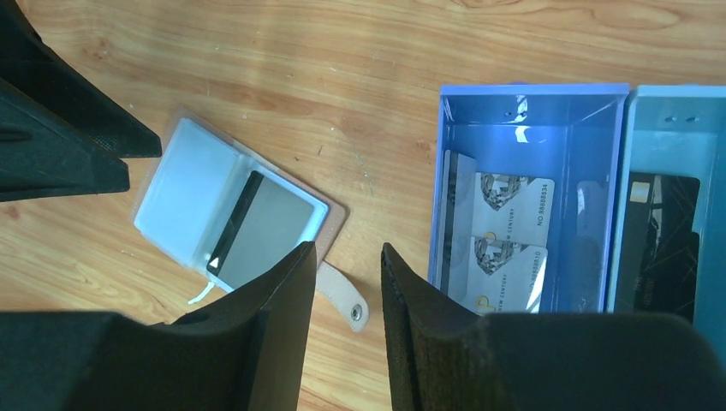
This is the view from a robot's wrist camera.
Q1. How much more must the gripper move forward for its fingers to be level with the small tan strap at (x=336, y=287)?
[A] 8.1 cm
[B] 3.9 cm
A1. B

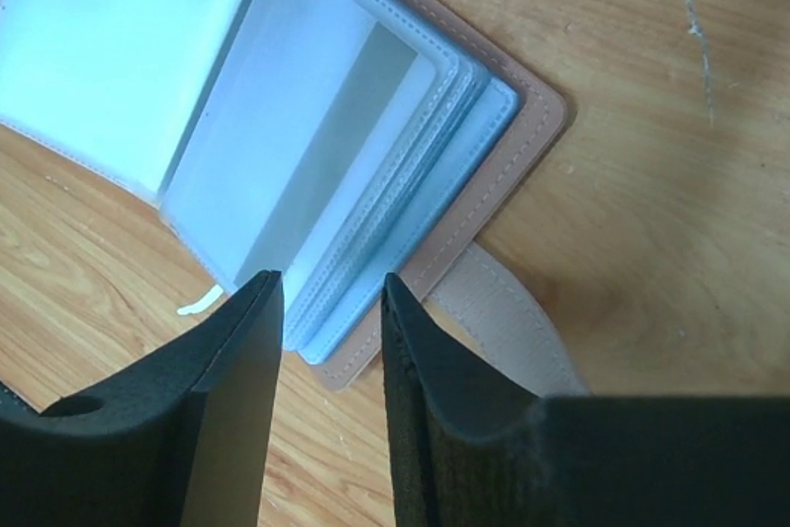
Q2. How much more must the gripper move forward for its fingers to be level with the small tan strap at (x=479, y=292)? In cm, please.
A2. 0.7 cm

